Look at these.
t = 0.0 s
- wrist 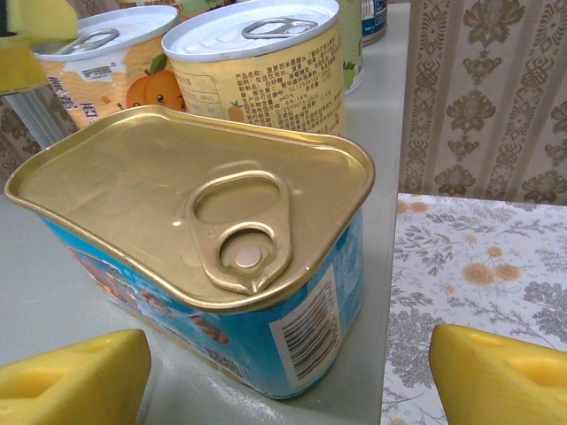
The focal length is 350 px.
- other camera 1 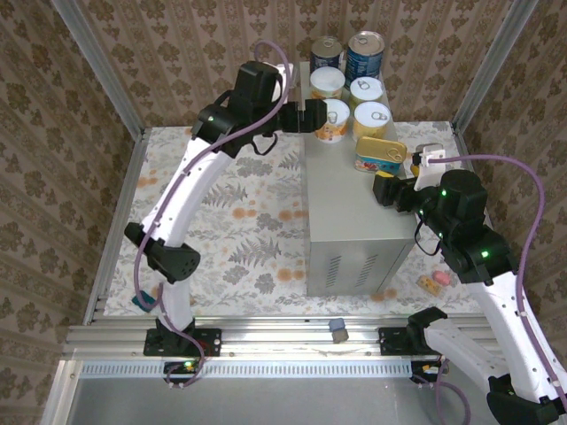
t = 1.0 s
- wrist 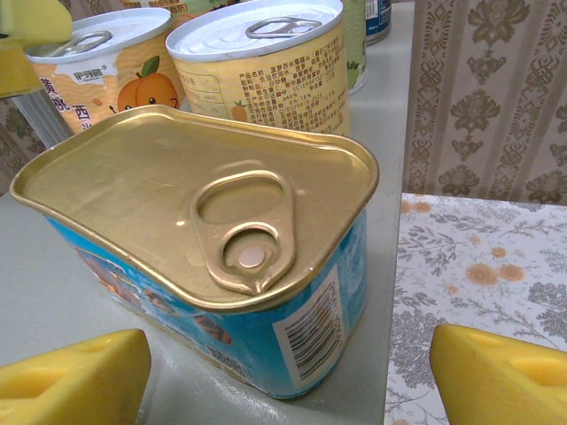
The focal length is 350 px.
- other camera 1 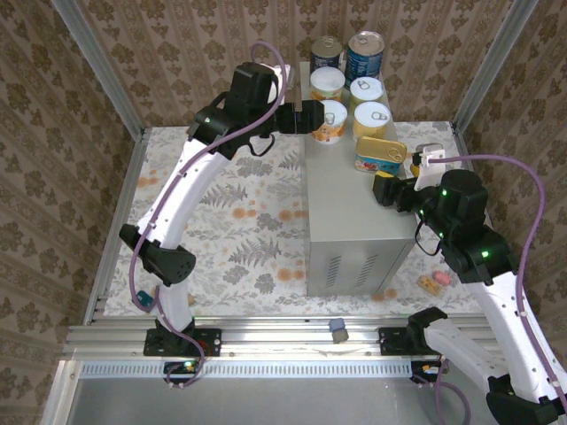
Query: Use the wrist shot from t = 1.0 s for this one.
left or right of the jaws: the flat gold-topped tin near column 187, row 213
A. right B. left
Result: B
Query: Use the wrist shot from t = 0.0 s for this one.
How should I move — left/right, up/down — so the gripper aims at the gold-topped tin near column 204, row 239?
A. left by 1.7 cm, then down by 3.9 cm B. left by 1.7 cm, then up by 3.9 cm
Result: B
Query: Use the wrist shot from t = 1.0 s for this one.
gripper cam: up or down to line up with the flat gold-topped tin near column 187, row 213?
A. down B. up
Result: B
